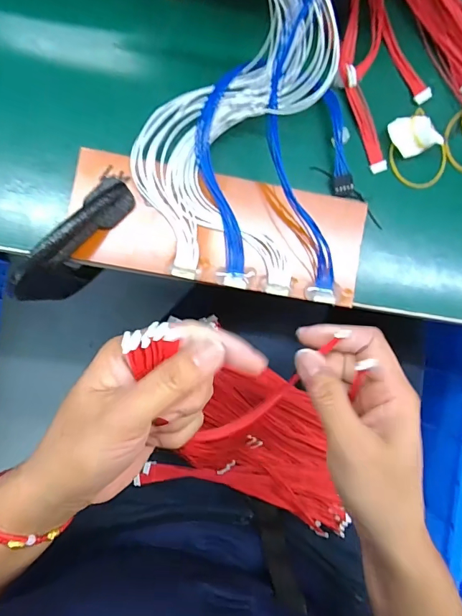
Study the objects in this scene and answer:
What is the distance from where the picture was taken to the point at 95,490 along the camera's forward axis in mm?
233

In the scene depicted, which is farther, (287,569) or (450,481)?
(450,481)

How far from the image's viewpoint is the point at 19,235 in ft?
0.897

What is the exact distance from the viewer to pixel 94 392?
0.731 ft

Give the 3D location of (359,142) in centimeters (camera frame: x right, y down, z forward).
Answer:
(9.1, -11.7, 29.3)

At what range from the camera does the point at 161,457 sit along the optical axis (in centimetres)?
38.1

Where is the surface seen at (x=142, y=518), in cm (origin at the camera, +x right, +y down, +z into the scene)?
(-8.0, 18.8, 37.1)

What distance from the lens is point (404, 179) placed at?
0.294 m

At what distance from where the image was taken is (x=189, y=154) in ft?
0.891

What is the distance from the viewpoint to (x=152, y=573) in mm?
273

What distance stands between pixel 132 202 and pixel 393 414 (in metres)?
0.210

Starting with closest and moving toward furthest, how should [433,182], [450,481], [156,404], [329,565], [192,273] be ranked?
[156,404], [192,273], [433,182], [329,565], [450,481]

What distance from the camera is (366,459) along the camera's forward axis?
0.238 meters

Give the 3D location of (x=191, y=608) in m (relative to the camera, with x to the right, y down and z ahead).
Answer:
(-0.023, 0.172, 0.237)

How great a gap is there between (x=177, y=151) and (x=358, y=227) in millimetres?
132

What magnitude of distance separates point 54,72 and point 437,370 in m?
0.665

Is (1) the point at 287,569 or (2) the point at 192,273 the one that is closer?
(2) the point at 192,273

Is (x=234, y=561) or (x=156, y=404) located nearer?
(x=156, y=404)

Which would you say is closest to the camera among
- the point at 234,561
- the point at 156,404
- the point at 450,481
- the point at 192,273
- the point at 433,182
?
the point at 156,404

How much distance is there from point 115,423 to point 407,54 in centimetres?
31.8

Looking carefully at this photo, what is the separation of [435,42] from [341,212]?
0.468ft

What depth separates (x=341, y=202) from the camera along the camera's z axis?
0.948ft

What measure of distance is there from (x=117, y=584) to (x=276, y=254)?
0.762 feet
